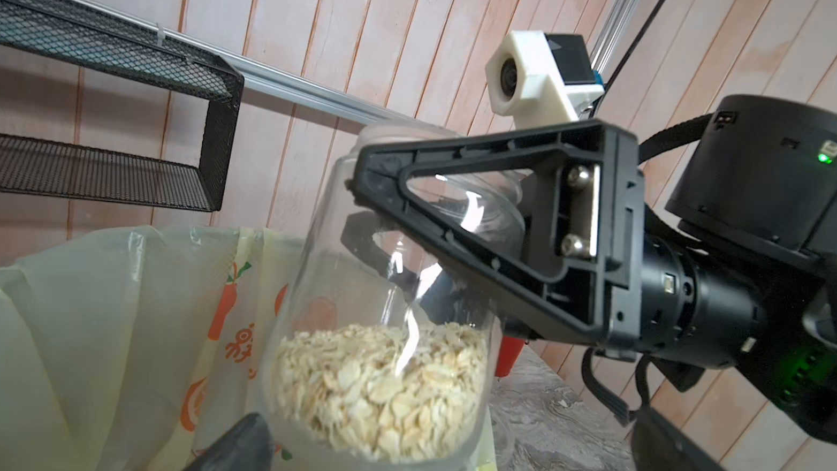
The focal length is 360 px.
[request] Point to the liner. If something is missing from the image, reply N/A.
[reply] (88, 309)
